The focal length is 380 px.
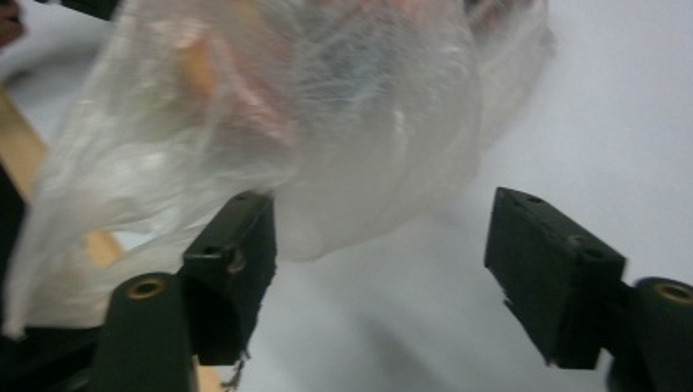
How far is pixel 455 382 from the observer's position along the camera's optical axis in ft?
0.464

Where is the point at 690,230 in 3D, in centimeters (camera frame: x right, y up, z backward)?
(14.4, -1.4, -15.9)

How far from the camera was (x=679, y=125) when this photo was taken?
0.188 metres

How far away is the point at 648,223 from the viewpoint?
0.164 m

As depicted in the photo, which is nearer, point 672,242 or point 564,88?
point 672,242

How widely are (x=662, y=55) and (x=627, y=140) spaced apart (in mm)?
71

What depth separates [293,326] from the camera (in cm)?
16.4

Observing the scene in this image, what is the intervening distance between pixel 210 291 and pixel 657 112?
230mm

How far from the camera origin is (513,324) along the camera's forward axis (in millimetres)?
150

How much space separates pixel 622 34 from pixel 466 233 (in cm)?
17.1

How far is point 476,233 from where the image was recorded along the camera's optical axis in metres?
0.175

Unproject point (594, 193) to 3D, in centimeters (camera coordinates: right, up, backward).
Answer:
(11.5, 0.1, -17.6)

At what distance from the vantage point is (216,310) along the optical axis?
71mm

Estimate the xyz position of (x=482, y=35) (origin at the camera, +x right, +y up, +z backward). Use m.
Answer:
(0.083, 0.098, -0.234)

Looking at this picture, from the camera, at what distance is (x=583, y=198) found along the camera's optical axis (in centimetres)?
17.6

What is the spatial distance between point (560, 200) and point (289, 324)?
13.6 cm

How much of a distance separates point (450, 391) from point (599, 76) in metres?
0.191

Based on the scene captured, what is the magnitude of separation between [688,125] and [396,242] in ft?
0.512

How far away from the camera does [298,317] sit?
0.166 m

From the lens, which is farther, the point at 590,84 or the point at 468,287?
the point at 590,84
